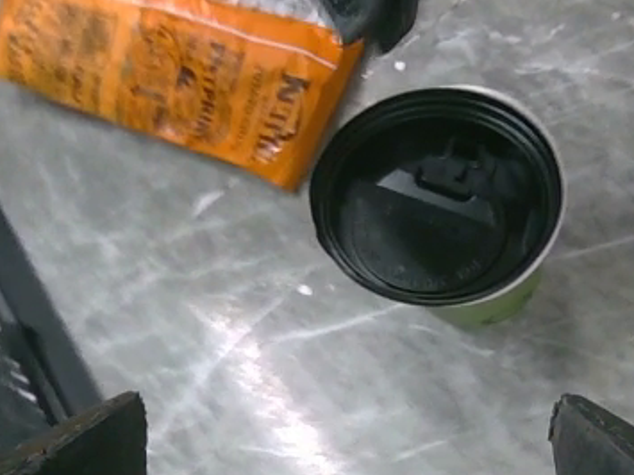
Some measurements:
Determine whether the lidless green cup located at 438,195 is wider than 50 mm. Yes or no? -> yes
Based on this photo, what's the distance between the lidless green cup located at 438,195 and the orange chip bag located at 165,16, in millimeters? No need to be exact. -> 249 mm
